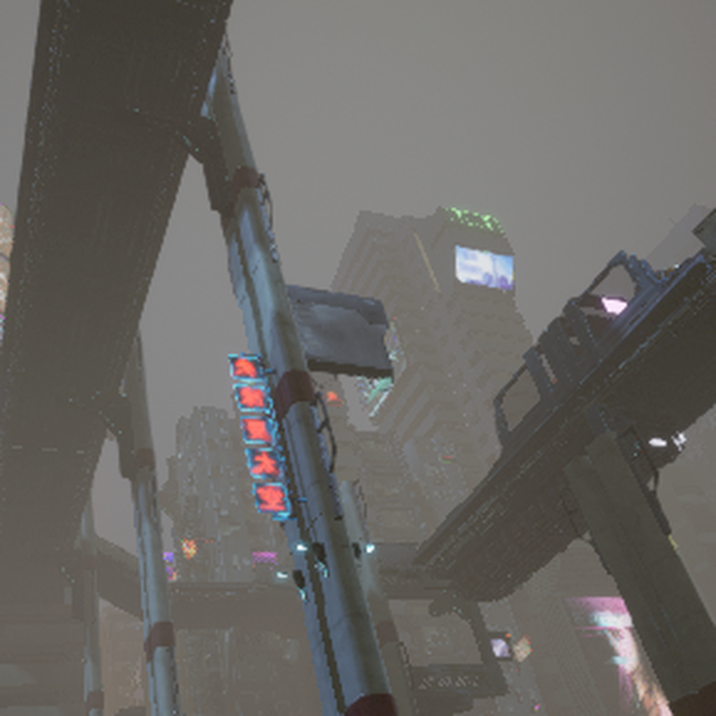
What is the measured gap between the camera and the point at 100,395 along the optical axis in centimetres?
3893

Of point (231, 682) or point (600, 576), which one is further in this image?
point (600, 576)

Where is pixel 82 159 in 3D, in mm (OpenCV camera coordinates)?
(-10262, -7141, 29947)

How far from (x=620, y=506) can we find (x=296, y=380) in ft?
35.4

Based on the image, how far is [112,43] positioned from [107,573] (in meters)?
35.8

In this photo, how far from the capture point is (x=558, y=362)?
30.1 m

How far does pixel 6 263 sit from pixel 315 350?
60.8 meters

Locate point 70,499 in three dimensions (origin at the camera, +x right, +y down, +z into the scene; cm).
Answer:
(-1710, 841, 4491)

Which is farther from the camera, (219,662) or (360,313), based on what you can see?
(219,662)

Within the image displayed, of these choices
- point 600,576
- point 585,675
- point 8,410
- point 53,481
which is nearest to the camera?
point 8,410

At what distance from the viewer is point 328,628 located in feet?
56.8

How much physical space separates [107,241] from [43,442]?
13.7 metres

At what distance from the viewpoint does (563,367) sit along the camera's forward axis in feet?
97.7

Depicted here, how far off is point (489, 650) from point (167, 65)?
97.5ft

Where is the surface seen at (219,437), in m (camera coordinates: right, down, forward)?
(-12.73, 7.40, 70.83)

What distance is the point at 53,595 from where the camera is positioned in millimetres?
51633

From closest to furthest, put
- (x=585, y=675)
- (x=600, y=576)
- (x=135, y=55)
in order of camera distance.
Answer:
(x=135, y=55) < (x=585, y=675) < (x=600, y=576)

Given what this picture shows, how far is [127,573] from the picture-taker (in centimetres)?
5094

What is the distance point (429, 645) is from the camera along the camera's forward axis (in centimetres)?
6663

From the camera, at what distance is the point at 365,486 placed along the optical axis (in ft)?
237

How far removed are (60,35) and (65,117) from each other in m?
2.69

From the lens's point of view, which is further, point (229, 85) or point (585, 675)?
point (585, 675)

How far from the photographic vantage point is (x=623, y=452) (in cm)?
2503
